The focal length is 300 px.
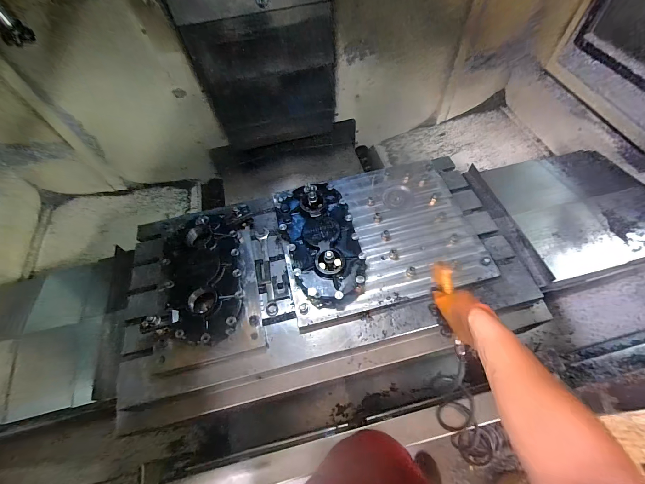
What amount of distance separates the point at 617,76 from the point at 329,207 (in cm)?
140.6

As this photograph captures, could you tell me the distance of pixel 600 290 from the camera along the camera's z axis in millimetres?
1225

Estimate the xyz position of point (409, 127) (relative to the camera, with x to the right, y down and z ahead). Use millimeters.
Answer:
(564, -739, 1916)

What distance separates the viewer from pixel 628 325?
45.52 inches

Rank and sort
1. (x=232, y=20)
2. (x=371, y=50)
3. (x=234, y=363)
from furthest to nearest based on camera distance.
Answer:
(x=371, y=50) → (x=232, y=20) → (x=234, y=363)

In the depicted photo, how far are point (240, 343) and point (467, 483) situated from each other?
109.1 cm

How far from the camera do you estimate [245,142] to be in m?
1.624

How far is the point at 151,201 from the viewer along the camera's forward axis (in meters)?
1.733

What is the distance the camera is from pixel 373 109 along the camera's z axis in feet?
5.789

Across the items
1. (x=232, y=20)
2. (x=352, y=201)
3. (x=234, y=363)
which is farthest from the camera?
(x=232, y=20)

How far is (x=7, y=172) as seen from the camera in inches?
54.69

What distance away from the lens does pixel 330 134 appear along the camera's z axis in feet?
5.509

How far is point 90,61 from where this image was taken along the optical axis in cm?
136.6

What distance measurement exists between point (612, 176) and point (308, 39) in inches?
58.92

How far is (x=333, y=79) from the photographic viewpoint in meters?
1.530

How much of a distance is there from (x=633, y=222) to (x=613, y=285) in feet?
0.976

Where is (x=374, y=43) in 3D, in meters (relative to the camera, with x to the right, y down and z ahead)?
(0.259, -0.986, 1.468)

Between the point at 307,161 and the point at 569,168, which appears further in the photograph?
the point at 307,161

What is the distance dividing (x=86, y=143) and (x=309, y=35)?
121.0cm

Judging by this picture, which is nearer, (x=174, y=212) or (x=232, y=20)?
(x=232, y=20)

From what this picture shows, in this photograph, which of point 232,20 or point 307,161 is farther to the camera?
point 307,161

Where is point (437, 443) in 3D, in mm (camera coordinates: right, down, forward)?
(478, 840, 1234)

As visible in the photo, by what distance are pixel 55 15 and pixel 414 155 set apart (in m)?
1.826
